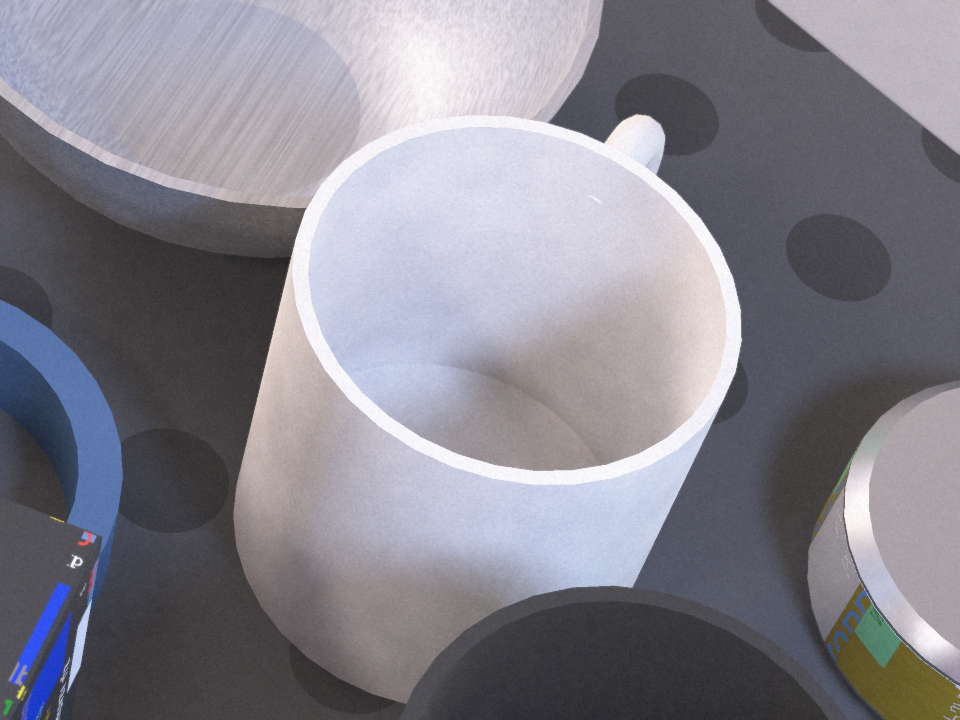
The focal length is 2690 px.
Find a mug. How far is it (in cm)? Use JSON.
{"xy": [488, 357], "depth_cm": 60.0}
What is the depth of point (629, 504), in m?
0.508
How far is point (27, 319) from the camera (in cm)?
56.5
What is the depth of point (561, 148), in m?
0.542
